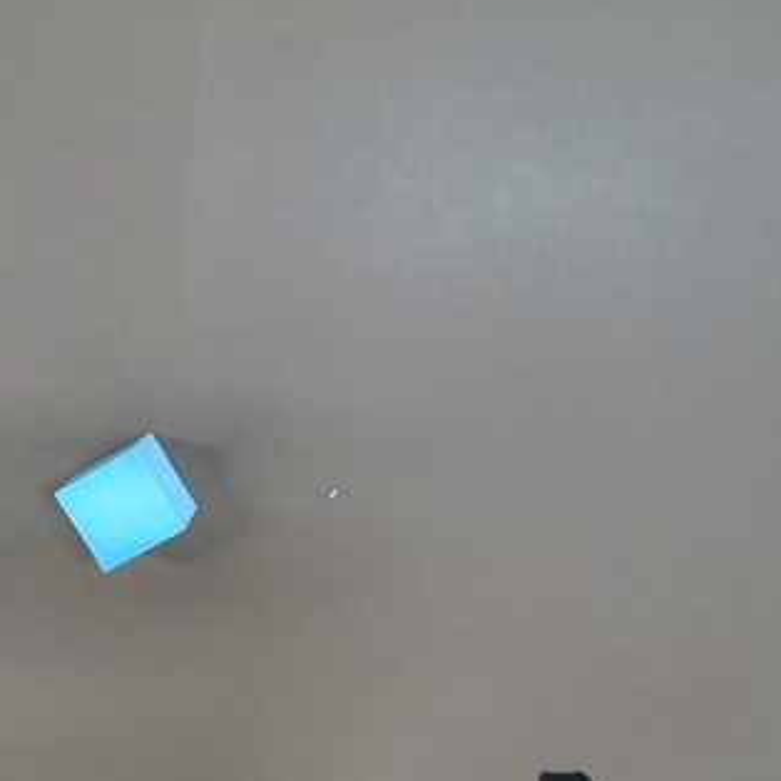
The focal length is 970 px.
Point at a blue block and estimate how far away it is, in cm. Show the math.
Position in the image: (128, 506)
Endpoints: (78, 534), (181, 474)
Apparent size = √((181 - 78)² + (534 - 474)²) = 119 px
Real size ≈ 7.7 cm
Distance = focal length × real size / apparent size = 970 × 7.7 / 119 = 62.8 cm
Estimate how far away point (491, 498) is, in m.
0.653
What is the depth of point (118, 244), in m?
0.628
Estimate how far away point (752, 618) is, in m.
0.664
